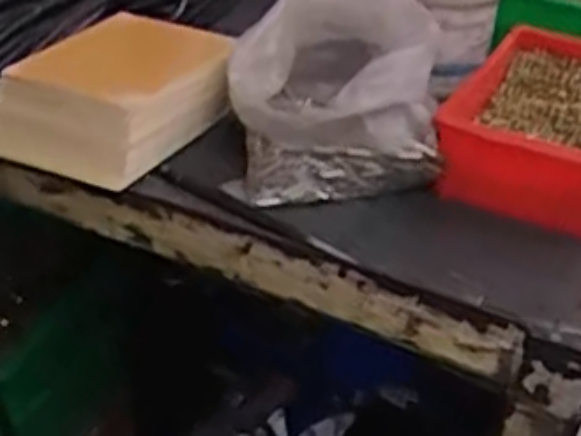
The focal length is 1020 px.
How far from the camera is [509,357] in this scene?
551 mm

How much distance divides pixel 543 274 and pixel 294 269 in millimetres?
148

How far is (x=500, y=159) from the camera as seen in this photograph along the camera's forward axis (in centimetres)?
62.0

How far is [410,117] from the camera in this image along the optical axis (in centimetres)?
62.3

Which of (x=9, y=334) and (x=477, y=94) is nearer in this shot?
(x=477, y=94)

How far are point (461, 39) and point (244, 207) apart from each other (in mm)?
215

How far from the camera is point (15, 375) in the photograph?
3.000ft

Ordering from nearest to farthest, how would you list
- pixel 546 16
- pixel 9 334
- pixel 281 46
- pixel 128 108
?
pixel 128 108 < pixel 281 46 < pixel 546 16 < pixel 9 334

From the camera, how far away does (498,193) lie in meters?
0.638

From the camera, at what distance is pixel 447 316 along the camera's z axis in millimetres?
562

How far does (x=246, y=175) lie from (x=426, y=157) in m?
0.114

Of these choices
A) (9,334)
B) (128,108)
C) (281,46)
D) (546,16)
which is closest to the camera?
(128,108)

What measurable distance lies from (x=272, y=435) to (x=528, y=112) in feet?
1.313

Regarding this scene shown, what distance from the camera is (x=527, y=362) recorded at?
54.6cm

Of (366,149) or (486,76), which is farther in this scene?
(486,76)

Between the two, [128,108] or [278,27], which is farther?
[278,27]

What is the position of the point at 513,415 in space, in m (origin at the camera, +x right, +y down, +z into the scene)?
(0.124, 0.110, 0.563)

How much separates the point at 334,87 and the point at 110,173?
17.8 centimetres

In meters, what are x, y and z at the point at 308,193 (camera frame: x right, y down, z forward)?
(0.011, -0.016, 0.644)

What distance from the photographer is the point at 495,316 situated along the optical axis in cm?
54.8

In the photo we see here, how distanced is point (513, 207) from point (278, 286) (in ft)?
0.521

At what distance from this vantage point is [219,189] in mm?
640

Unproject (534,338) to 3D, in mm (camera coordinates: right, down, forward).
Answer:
(129, 64, 538)
